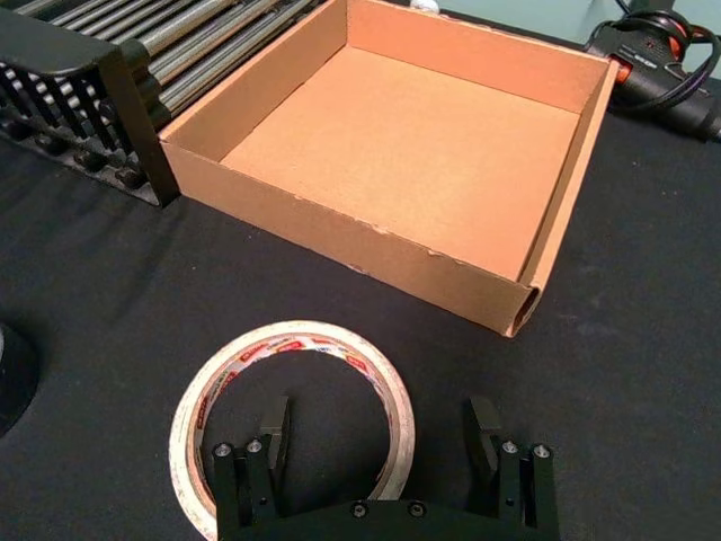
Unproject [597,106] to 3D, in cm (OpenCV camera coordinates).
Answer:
(13.2, -9.6, 24.8)

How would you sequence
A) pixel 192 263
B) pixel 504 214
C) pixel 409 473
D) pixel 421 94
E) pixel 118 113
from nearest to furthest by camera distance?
1. pixel 409 473
2. pixel 118 113
3. pixel 192 263
4. pixel 504 214
5. pixel 421 94

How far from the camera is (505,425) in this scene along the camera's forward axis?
181 millimetres

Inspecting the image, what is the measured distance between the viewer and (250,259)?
229 millimetres

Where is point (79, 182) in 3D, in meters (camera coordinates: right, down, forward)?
(-0.169, -0.057, 0.262)

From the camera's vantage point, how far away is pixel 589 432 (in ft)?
0.589

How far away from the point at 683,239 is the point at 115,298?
0.300 metres

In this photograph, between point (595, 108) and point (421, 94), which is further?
point (421, 94)

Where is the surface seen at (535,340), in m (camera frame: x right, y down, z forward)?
(0.079, 0.029, 0.204)

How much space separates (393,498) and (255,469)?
52mm

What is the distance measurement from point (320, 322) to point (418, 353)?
0.047 metres

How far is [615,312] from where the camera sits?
8.40 inches

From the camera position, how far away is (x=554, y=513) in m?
0.138

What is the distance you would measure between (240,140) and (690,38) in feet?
0.985

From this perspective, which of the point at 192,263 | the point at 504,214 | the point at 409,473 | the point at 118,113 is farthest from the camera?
the point at 504,214

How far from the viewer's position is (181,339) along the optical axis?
0.202 metres

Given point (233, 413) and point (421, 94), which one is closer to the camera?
point (233, 413)

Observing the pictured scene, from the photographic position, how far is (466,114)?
11.96 inches

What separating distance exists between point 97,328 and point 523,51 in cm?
30.5

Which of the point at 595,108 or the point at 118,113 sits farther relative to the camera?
the point at 595,108

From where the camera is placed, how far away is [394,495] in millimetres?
161

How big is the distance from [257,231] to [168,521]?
0.459 ft

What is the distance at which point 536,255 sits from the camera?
20.0 cm
